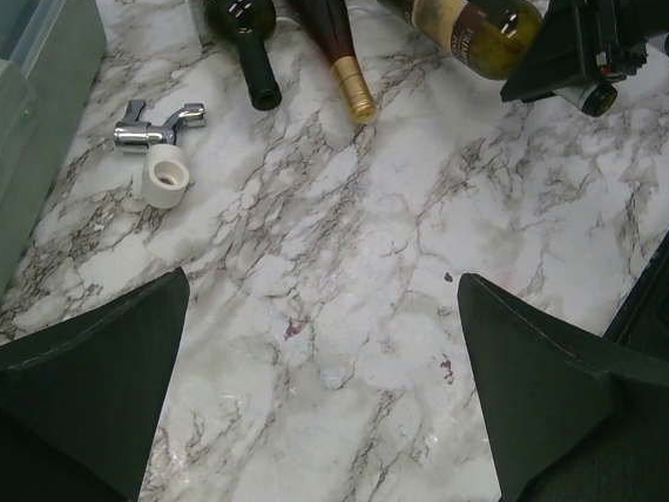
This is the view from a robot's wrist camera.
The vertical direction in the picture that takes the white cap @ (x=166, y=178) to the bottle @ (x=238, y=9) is up.
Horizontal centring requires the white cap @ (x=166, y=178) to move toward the right.
